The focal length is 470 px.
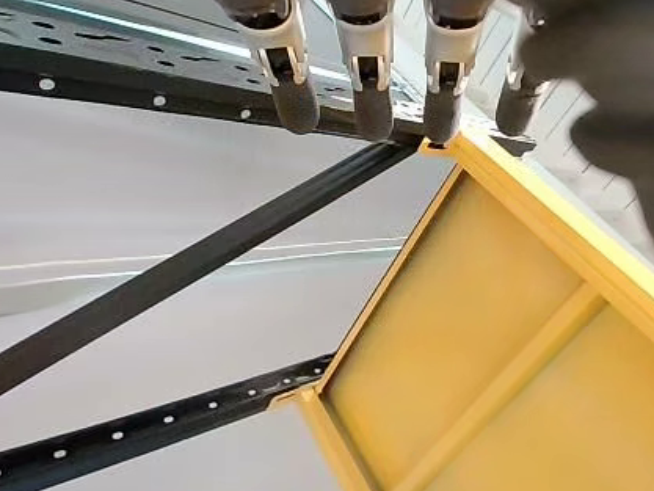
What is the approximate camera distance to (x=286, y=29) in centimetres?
11.9

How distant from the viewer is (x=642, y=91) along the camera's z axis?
4.4cm

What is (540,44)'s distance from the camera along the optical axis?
5.6 centimetres

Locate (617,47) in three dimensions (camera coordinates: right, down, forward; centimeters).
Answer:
(3.0, -2.0, 4.4)

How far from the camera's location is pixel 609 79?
4.7 centimetres

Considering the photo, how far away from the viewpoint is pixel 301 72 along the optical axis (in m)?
0.141

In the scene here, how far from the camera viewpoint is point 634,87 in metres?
0.044

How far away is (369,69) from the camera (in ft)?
0.452

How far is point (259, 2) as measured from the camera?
0.292 feet

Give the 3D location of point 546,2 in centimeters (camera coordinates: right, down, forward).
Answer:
(2.6, -2.8, 5.0)

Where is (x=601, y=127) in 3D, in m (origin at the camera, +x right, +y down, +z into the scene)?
(0.032, -0.014, 0.050)

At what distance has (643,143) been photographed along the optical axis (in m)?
0.046
